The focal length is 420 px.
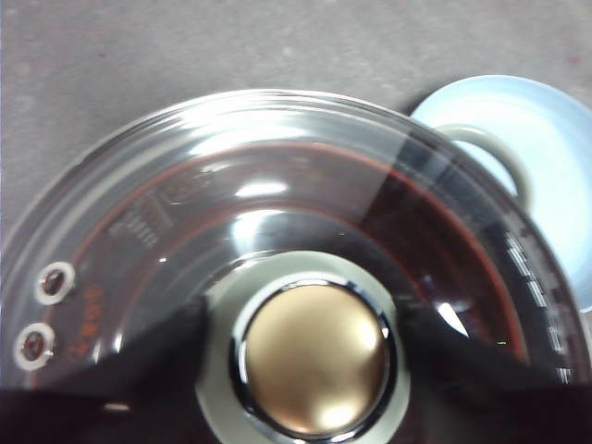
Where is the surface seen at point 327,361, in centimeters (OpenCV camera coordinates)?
(0.6, 3.6, 10.9)

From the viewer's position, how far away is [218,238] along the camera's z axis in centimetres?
20.4

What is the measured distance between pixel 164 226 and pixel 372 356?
0.397 feet

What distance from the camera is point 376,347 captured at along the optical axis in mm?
111

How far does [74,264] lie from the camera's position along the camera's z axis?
174mm

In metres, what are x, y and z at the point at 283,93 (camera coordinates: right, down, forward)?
(-0.009, -0.061, 0.200)

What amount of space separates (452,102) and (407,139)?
198 mm

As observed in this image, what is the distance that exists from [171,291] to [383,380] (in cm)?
11.9

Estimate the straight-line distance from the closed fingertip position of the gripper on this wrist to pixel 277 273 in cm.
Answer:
1.7

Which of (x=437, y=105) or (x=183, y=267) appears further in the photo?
(x=437, y=105)

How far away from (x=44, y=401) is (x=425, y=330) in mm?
83

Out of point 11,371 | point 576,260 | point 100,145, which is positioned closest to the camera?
point 11,371

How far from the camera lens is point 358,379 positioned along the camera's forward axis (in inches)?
4.24

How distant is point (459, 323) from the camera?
191 millimetres

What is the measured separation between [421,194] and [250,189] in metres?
0.082

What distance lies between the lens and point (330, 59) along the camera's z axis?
0.383 m

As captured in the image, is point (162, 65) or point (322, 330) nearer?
point (322, 330)

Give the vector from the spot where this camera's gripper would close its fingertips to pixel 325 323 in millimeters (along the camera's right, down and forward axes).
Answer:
(6, 0, -20)

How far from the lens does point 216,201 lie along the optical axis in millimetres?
201

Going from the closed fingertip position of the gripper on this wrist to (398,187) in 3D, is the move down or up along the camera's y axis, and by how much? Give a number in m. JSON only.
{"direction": "up", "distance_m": 0.044}

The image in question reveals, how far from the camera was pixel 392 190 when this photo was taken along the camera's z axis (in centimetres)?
20.3

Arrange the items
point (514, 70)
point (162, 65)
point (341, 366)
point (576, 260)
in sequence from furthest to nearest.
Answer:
1. point (514, 70)
2. point (162, 65)
3. point (576, 260)
4. point (341, 366)

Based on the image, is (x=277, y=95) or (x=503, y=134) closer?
(x=277, y=95)

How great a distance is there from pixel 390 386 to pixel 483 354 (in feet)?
0.097

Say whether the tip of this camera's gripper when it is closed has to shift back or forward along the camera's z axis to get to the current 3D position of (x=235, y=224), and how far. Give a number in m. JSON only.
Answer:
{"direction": "forward", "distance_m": 0.073}

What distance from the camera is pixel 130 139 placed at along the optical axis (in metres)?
0.185

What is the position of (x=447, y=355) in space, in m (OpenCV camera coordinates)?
(0.033, 0.030, 0.096)
